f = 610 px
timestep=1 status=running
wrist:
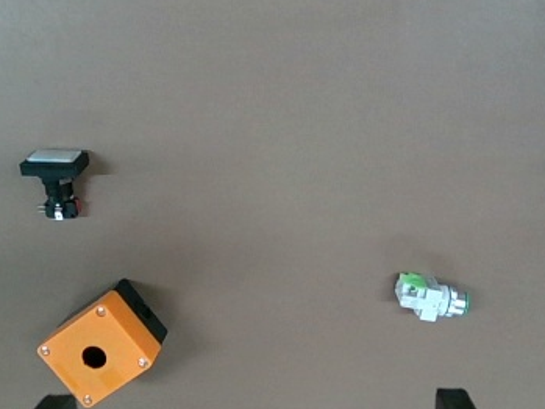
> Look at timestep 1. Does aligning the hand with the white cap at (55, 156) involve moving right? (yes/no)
no
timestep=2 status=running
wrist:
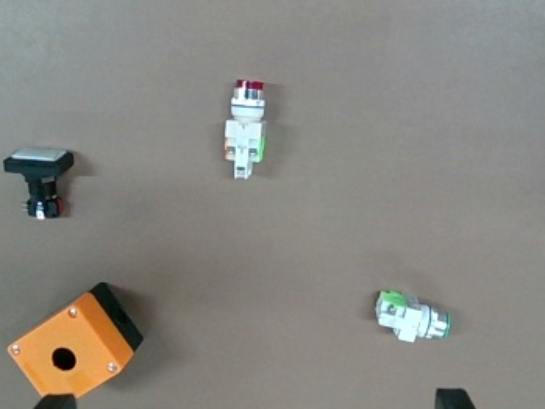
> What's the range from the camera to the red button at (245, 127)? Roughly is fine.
51 centimeters
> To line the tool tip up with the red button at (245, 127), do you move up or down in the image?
up
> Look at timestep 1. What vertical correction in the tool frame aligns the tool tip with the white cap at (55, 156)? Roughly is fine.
up 5 centimeters
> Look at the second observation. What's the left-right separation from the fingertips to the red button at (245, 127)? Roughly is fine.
left 3 centimeters
